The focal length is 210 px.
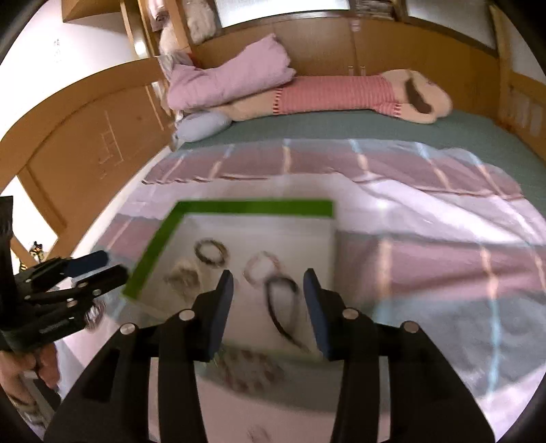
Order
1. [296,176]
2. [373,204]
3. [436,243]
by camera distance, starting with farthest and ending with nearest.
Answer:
1. [296,176]
2. [373,204]
3. [436,243]

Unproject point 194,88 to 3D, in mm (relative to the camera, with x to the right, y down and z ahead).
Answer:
(-314, -563, 712)

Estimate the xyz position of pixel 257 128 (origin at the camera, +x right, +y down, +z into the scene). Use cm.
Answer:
(-4.8, -36.4, 75.9)

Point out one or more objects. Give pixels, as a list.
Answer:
- pink bracelet [263,268]

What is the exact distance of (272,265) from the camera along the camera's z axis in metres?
0.312

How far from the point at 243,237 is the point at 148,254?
0.554 ft

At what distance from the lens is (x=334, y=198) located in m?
0.388

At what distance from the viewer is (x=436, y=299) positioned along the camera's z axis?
0.204 meters

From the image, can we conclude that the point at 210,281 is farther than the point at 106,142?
No

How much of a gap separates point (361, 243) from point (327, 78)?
0.812m

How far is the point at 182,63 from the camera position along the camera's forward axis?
75.0 cm

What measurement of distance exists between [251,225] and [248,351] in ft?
0.681

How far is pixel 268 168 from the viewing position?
1.692 ft

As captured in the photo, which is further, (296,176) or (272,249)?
(296,176)

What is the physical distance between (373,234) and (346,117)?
59.7 centimetres

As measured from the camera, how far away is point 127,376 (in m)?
0.042

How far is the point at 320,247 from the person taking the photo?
0.316 m

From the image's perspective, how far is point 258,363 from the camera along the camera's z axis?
213 mm
